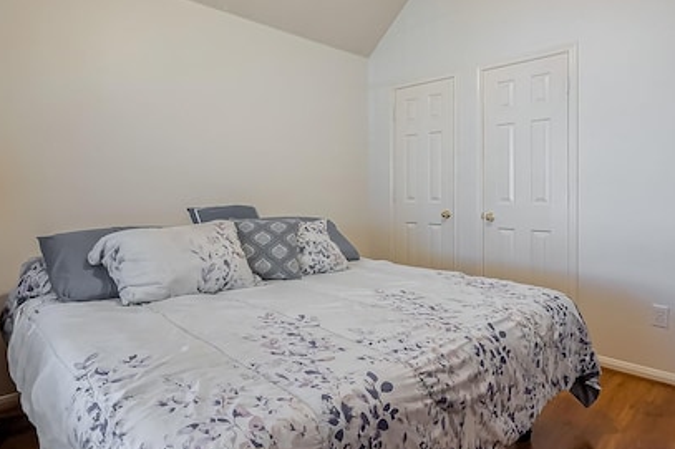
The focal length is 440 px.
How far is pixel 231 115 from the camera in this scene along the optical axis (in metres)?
3.12

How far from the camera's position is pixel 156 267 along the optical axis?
6.40ft

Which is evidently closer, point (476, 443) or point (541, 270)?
point (476, 443)

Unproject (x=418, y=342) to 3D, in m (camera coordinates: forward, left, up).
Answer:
(1.40, -0.26, -0.36)

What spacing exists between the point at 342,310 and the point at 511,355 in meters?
0.64

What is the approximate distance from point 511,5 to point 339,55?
148 centimetres

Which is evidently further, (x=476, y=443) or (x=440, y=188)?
(x=440, y=188)

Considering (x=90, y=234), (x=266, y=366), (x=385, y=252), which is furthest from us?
(x=385, y=252)

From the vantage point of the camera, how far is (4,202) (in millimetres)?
2240

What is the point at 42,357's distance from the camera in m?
1.51

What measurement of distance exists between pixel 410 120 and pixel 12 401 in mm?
3223

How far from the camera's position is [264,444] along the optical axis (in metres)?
0.92

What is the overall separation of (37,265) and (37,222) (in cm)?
33

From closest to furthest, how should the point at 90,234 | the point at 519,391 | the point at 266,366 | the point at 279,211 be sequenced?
the point at 266,366
the point at 519,391
the point at 90,234
the point at 279,211

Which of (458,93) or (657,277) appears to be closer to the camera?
(657,277)

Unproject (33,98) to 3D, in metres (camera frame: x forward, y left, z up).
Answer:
(2.29, 1.59, 0.67)

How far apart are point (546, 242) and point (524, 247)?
16cm

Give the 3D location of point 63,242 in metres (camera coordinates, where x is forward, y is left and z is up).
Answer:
(2.08, 1.27, -0.08)

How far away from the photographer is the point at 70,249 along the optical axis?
207 centimetres

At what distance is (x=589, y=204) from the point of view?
2756mm

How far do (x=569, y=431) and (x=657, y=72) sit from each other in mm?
2033

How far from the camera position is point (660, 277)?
8.27 ft

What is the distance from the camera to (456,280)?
7.12ft
